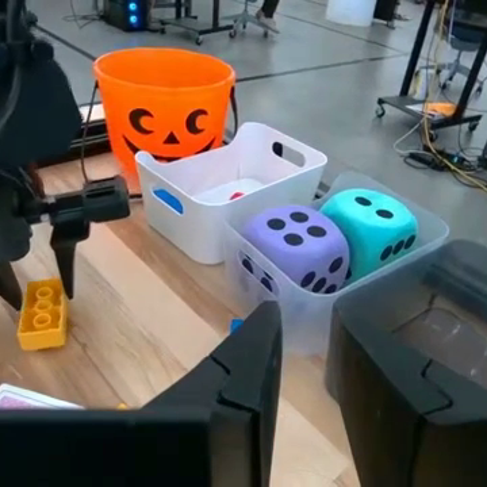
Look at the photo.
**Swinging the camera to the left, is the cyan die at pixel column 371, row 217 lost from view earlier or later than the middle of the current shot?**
earlier

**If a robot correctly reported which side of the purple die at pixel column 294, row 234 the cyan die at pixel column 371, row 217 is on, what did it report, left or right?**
right

